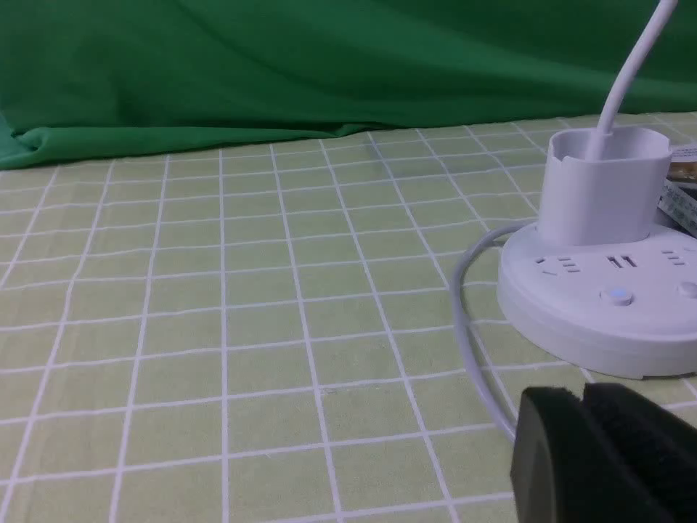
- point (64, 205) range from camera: 53 centimetres
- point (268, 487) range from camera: 29 centimetres
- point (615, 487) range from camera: 9 centimetres
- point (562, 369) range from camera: 36 centimetres
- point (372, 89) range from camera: 63 centimetres
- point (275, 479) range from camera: 30 centimetres
